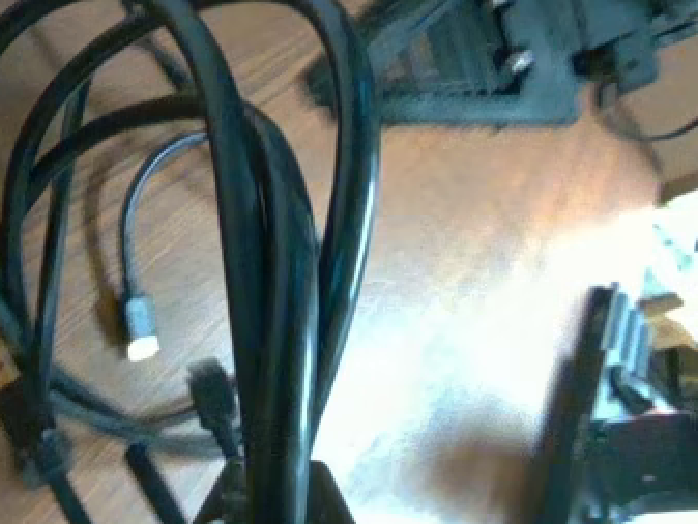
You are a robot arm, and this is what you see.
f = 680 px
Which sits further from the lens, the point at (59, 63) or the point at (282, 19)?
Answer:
The point at (282, 19).
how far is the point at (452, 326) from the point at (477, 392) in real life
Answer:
47 mm.
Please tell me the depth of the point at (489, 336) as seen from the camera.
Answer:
492 mm.
